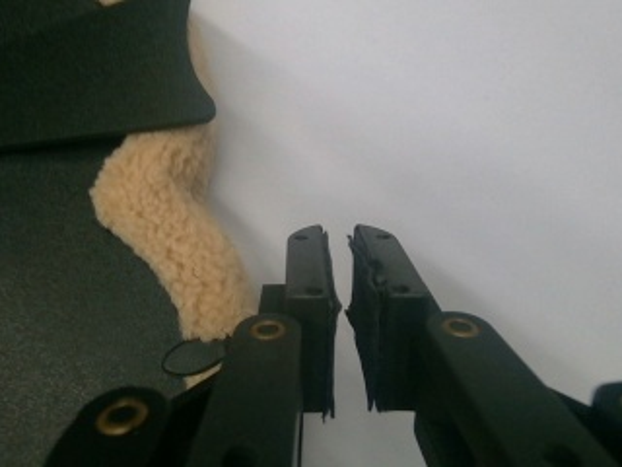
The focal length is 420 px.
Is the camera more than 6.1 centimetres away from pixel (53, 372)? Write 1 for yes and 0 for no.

1

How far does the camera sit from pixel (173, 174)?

10 centimetres

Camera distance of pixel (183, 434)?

6 centimetres

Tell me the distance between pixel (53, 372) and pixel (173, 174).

6 centimetres

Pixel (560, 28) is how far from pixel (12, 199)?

21 centimetres

